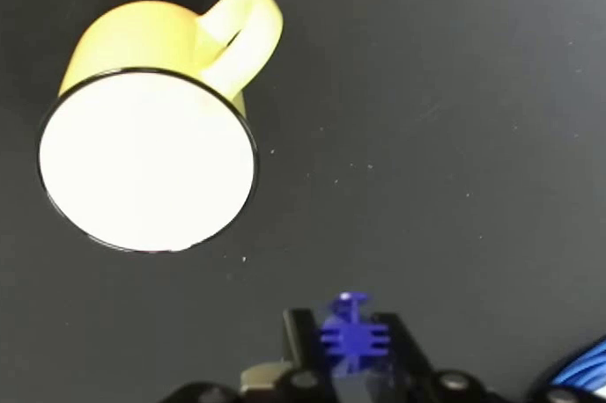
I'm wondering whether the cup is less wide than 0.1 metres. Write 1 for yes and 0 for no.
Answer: 1
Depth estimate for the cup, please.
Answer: ~0.265 metres
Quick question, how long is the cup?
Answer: ~0.115 metres
